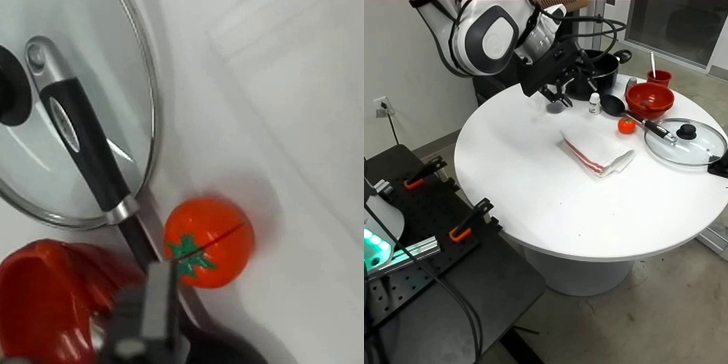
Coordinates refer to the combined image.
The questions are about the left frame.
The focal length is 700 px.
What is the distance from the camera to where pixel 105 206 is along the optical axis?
1.491ft

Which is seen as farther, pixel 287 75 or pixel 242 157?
pixel 242 157

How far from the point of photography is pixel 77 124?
44.3cm

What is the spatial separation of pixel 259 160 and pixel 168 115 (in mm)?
72

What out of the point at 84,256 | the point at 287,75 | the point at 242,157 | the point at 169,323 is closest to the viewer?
the point at 169,323

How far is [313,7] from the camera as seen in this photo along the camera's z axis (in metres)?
0.35

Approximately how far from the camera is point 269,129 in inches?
15.18

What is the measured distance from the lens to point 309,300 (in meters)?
0.44

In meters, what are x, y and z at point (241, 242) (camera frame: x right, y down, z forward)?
(0.038, 0.038, 0.435)

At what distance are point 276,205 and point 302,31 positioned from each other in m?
0.12

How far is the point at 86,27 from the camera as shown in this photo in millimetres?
474

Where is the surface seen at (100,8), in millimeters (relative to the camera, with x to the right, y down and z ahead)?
(-53, -113, 462)

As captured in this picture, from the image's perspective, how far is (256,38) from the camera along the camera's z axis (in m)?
0.37

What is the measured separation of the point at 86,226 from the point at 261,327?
0.15 m

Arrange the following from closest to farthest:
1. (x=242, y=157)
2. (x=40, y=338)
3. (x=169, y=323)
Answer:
1. (x=169, y=323)
2. (x=242, y=157)
3. (x=40, y=338)

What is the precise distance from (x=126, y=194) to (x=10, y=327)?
16.9 centimetres

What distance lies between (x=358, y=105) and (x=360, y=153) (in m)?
0.03

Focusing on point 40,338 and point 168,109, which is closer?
point 168,109

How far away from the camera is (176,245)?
439 mm

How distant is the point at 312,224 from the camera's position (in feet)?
1.38

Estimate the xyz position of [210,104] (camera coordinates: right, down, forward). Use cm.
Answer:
(1.8, -4.8, 44.0)

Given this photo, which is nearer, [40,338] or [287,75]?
[287,75]
